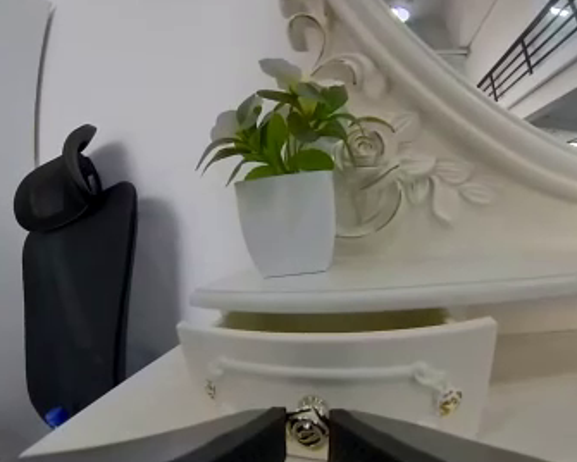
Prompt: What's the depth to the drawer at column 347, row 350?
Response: About 0.106 metres

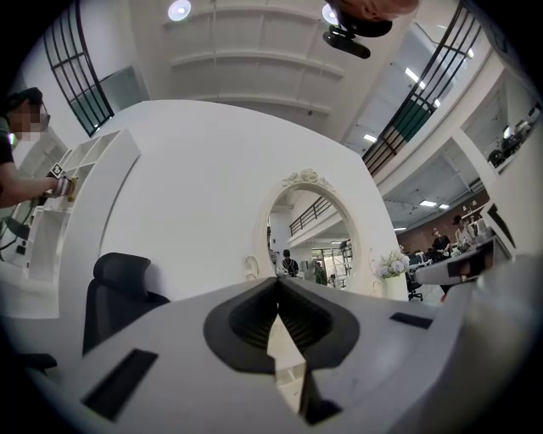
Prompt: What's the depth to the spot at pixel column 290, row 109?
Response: About 3.666 metres

